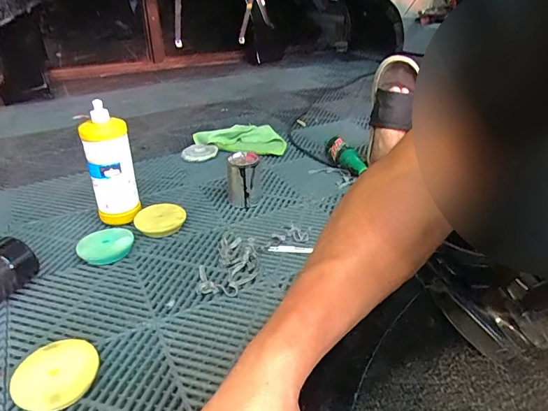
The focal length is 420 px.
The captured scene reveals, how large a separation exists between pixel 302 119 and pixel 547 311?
1.035 meters

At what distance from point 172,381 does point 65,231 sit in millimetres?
433

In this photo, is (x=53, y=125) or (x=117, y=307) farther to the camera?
(x=53, y=125)

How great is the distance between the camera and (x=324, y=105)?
1476mm

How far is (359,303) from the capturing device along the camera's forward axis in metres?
0.290

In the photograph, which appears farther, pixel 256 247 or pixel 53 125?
pixel 53 125

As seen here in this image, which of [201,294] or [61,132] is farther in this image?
[61,132]

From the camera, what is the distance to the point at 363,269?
296mm

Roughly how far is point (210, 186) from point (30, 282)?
41.4 cm

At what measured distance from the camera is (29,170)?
3.461 feet

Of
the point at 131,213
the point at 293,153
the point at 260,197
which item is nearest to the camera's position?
the point at 131,213

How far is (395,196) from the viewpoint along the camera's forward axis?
1.021ft

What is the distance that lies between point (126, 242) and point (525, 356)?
2.041 feet

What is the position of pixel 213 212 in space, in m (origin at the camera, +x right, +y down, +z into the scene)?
(-0.128, 0.016, 0.883)

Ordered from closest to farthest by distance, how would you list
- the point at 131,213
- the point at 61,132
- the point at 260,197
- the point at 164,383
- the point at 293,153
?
1. the point at 164,383
2. the point at 131,213
3. the point at 260,197
4. the point at 293,153
5. the point at 61,132

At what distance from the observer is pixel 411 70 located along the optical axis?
923 mm

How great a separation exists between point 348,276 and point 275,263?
44.8 cm

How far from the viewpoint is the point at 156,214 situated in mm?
822

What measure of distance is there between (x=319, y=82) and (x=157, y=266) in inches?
48.28

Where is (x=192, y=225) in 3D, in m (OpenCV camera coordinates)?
(-0.163, 0.040, 0.833)

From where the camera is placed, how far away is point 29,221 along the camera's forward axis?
0.852m

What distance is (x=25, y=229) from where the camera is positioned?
0.829 m

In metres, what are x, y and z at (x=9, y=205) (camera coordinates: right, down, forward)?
(-0.559, 0.001, 0.881)
